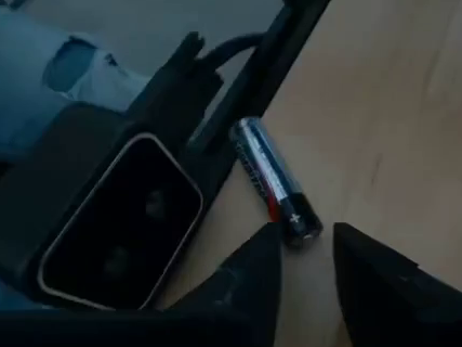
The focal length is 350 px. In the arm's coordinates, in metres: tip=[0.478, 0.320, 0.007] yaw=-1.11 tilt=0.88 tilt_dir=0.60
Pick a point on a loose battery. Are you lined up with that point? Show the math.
Loose battery: at (275, 182)
Where the gripper would land if it went straight down: (304, 241)
Gap right in the image ≈ -0.009 m
Gap up in the image ≈ 0.020 m
Image right, in the arm's axes = (cos(yaw), sin(yaw)) = (cos(-1.11), sin(-1.11)) = (0.445, -0.896)
Image up, in the arm's axes = (-sin(yaw), cos(yaw)) = (0.896, 0.445)
Move = gap right × image right + gap up × image up = -0.009 × (0.445, -0.896) + 0.020 × (0.896, 0.445) = (0.014, 0.017) m
Goal = tip + move = (0.478, 0.320) + (0.014, 0.017) = (0.492, 0.337) m
Length of the move = √(0.014² + 0.017²) = 0.022 m
Lined up (within 0.02 m)? 0.022 ≥ 0.02, so no
